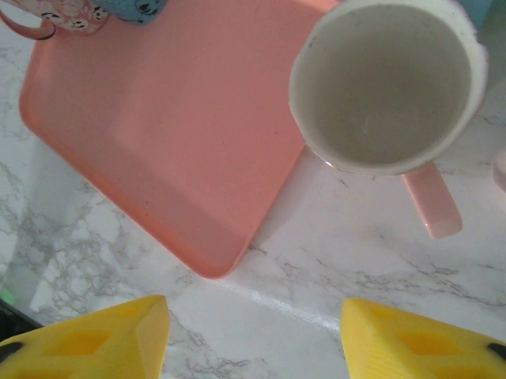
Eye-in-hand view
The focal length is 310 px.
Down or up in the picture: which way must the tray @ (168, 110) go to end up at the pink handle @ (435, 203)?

down

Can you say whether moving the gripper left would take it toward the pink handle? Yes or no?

no

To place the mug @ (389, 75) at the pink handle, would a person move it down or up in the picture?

down

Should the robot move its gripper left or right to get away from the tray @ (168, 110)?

right

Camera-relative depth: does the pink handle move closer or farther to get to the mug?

farther

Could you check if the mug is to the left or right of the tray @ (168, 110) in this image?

right

